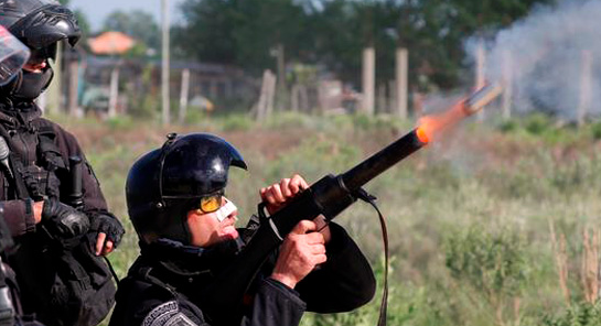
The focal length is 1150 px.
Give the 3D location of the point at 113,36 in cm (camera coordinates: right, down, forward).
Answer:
(-1048, -706, 6420)

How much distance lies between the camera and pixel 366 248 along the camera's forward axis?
34.9ft

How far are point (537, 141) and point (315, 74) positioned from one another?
22808 mm

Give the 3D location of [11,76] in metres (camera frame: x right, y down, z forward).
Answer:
(-0.87, -0.26, 3.45)

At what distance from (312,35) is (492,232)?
138 feet

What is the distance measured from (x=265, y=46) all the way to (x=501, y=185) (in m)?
37.7

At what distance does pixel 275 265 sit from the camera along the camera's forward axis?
337 centimetres

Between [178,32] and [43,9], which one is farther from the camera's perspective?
[178,32]

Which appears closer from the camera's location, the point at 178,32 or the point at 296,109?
the point at 296,109

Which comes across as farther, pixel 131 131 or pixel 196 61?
pixel 196 61

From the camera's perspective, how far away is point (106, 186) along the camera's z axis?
13354 millimetres

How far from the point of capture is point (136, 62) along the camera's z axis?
176 ft

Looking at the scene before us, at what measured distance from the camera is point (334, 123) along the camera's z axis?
24.9 meters

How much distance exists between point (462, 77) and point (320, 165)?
2914cm

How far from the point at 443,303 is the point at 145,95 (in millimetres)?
29361

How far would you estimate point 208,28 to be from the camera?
192 ft

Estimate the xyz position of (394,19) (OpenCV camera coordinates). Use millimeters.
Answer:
(3598, -5525, 44302)

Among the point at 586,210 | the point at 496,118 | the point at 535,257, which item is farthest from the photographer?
the point at 496,118

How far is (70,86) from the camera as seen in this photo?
3817 centimetres

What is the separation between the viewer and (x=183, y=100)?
3512 cm

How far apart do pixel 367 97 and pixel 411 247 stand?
20.8 meters

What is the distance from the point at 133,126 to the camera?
27.2 meters

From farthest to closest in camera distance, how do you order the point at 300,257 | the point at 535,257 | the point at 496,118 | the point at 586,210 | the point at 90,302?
the point at 496,118
the point at 586,210
the point at 535,257
the point at 90,302
the point at 300,257
